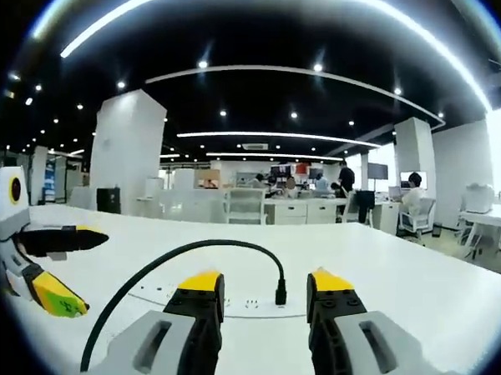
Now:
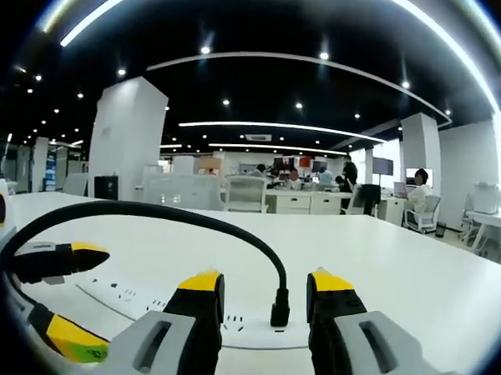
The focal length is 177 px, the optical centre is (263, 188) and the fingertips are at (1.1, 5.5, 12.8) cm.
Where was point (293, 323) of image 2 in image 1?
[292, 303]
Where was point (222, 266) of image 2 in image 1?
[222, 264]
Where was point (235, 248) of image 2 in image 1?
[236, 251]
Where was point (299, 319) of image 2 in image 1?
[297, 300]
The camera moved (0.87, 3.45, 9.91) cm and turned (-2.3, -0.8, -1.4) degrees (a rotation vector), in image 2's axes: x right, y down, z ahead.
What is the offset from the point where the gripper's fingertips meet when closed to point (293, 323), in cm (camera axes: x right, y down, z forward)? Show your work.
In image 1: (292, 303)
Lens distortion: too large to triangulate
Estimated depth ≈ 13.5 cm
Right of the camera ≈ 2.9 cm
Down from the camera ≈ 13.4 cm
Offset = (right, down, depth) − fingertips = (2.9, 13.4, 13.5) − (1.1, 5.5, 12.8) = (1.8, 7.9, 0.7) cm
If I closed now, would that point be between the fingertips? no
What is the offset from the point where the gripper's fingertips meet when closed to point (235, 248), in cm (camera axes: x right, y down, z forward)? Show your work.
In image 1: (236, 251)
Lens distortion: small
Without the rotation = (236, 251) rotated by (2.3, 0.8, 1.4) degrees = (237, 242)
Disparity in y = 242 − 248 = -6 px, too small to triangulate
Estimated depth ≈ 33.9 cm
Right of the camera ≈ -5.6 cm
Down from the camera ≈ 12.2 cm
Offset = (right, down, depth) − fingertips = (-5.6, 12.2, 33.9) − (1.1, 5.5, 12.8) = (-6.7, 6.7, 21.1) cm
If I closed now, would that point be between the fingertips? no
